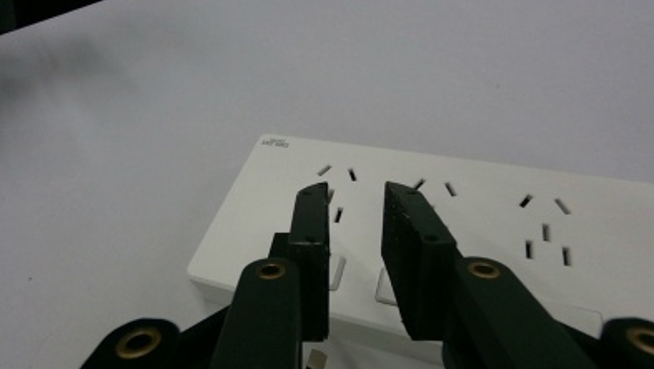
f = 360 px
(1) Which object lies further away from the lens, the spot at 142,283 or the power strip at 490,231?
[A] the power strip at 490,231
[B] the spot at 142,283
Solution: [B]
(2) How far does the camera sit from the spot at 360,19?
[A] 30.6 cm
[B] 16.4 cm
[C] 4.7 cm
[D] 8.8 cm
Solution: [A]
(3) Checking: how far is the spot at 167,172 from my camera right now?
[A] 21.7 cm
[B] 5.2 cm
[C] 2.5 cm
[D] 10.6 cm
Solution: [A]
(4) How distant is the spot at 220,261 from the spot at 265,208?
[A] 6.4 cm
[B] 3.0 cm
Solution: [B]
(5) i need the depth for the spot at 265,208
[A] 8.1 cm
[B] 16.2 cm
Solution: [B]
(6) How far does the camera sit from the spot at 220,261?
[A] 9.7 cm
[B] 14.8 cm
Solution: [B]
